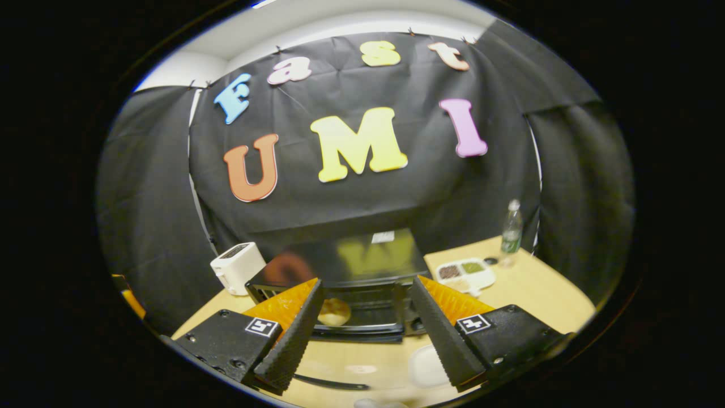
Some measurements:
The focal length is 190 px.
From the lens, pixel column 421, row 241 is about 0.682 m away.
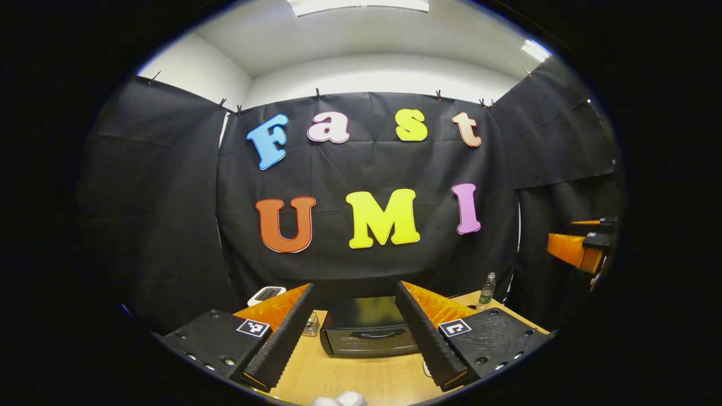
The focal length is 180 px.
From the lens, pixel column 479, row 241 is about 0.806 m away.
